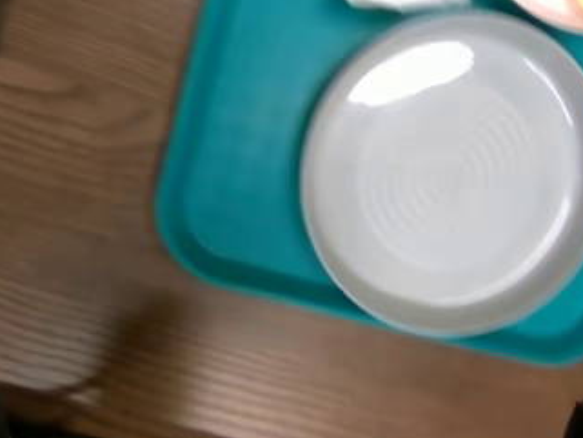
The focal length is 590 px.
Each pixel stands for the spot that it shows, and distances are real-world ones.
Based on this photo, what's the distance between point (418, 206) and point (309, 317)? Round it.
around 10 cm

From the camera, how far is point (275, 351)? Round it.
around 37 cm

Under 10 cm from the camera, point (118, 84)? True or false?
false

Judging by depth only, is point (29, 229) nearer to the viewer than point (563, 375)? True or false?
true

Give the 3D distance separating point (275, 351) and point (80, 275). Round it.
around 13 cm

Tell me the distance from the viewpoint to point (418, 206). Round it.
around 36 cm

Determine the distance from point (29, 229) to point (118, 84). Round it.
around 10 cm

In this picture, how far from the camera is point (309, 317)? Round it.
around 37 cm

